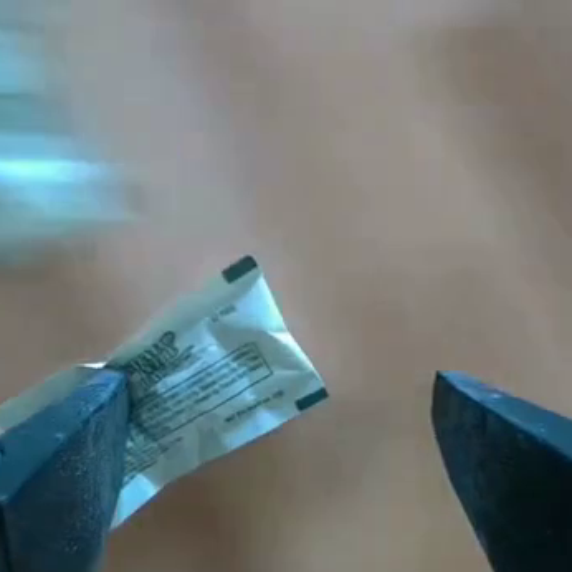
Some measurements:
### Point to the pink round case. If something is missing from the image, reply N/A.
N/A

